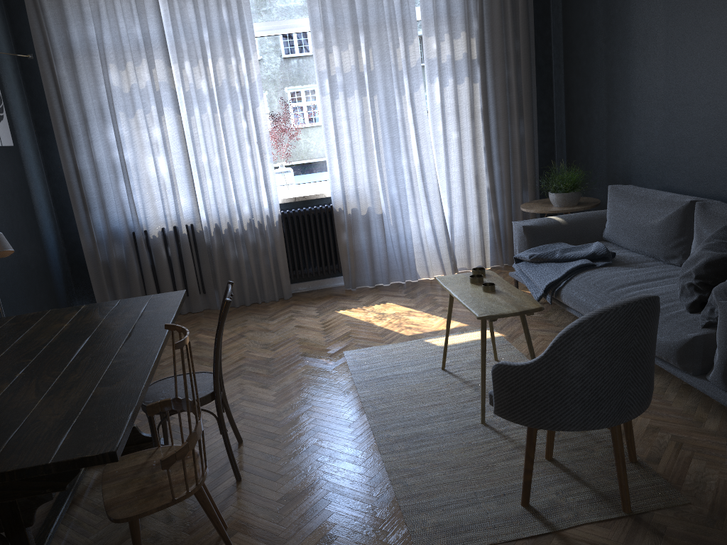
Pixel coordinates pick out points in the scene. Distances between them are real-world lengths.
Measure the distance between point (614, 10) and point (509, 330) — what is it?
2.39 m

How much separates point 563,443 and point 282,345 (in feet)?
7.02

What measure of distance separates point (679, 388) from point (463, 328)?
145 centimetres

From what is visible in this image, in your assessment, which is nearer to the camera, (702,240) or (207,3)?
(702,240)

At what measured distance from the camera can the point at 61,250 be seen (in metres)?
5.12

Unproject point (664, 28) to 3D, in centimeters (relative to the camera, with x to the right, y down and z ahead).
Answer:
(188, -159, 392)

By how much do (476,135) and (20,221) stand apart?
3.54m

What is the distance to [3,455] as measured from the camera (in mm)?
1637

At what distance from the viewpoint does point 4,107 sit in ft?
14.5

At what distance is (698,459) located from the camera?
2495mm

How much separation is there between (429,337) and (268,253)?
5.77ft

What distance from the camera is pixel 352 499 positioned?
250 centimetres

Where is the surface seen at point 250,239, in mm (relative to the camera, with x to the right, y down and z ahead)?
(-931, -357, 5210)

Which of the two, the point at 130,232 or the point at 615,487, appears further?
the point at 130,232

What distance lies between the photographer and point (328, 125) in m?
5.08

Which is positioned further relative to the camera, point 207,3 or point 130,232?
point 130,232

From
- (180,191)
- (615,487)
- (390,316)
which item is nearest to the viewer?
(615,487)

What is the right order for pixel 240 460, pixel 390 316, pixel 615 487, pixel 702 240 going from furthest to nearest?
1. pixel 390 316
2. pixel 702 240
3. pixel 240 460
4. pixel 615 487

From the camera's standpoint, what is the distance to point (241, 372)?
12.8 ft

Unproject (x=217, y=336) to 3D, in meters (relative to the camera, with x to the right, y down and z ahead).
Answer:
(-0.60, 0.22, 2.59)

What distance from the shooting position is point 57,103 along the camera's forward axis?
15.5 feet

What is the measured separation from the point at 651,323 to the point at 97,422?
1735mm

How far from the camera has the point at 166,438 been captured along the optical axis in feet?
9.62
